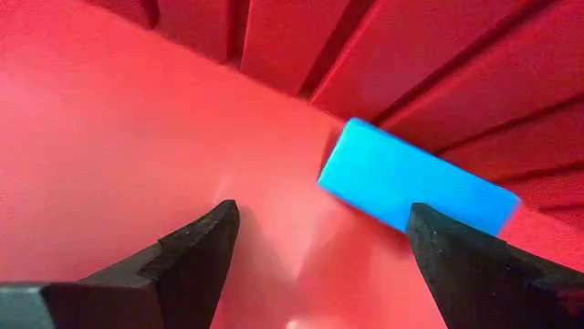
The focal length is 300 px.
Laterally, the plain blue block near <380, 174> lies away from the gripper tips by 2.1 centimetres to the right.
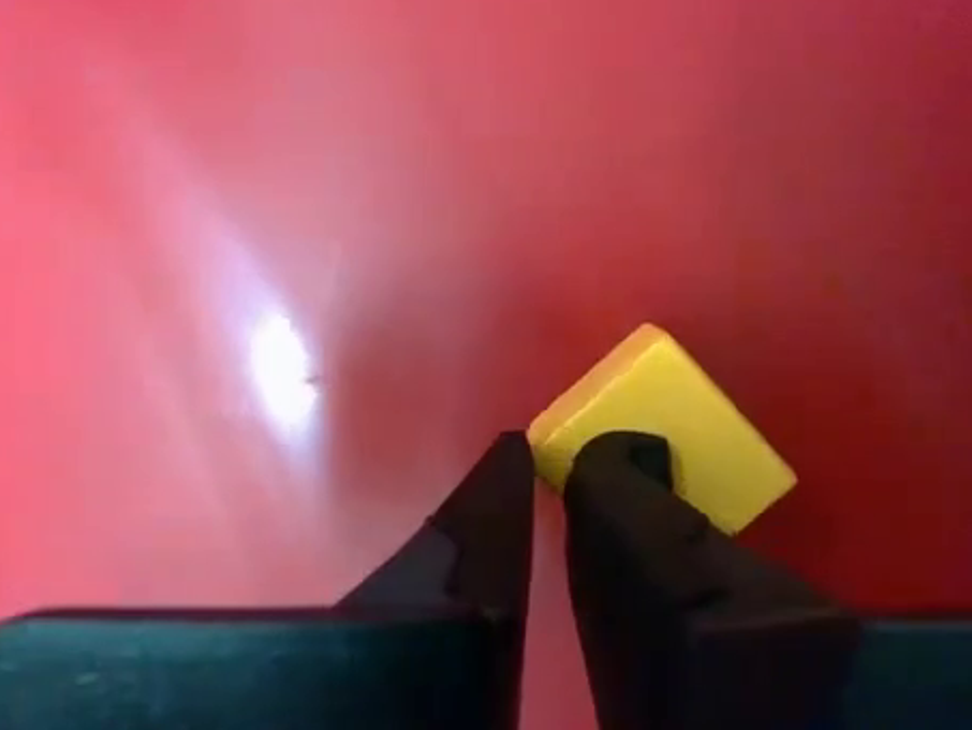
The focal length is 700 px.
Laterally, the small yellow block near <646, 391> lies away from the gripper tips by 1.1 centimetres to the right.
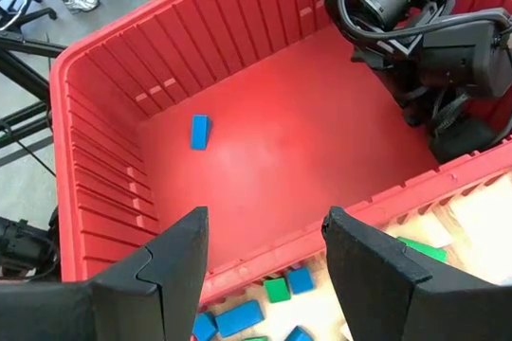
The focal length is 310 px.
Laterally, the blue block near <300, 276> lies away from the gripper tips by 6.8 centimetres to the right.
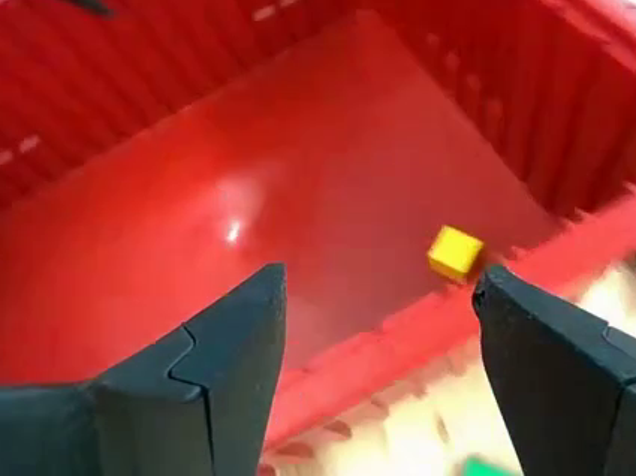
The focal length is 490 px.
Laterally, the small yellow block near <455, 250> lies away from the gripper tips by 6.8 centimetres to the right.
